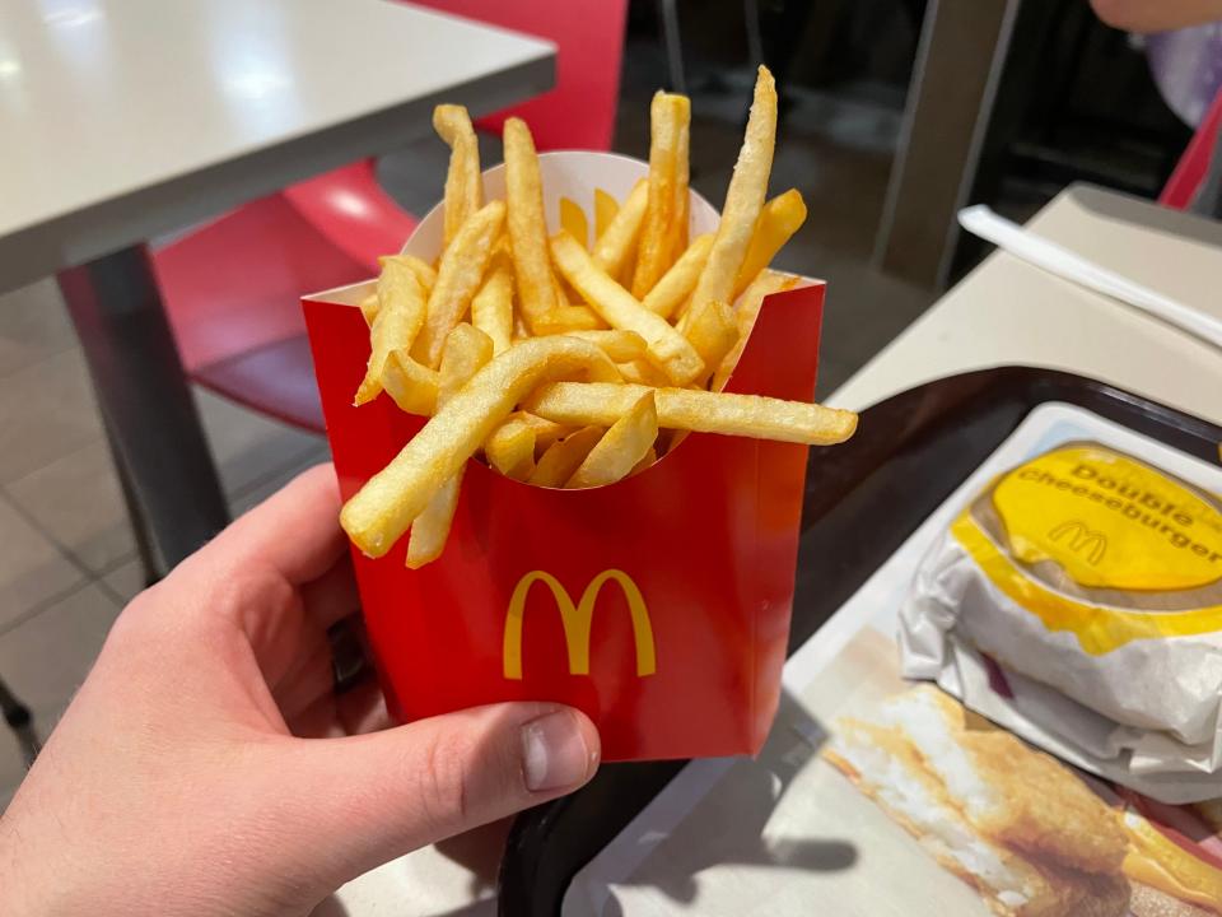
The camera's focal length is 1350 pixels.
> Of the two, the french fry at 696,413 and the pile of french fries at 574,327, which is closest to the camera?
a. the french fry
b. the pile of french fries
a. the french fry
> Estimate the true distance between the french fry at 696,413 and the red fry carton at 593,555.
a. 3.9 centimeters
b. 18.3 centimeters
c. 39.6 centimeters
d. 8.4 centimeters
a. 3.9 centimeters
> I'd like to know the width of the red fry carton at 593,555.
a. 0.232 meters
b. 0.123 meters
b. 0.123 meters
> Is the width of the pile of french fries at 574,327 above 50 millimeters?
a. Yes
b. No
a. Yes
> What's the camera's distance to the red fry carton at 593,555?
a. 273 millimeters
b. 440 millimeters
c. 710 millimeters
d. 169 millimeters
a. 273 millimeters
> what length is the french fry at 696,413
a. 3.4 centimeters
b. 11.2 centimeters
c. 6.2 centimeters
c. 6.2 centimeters
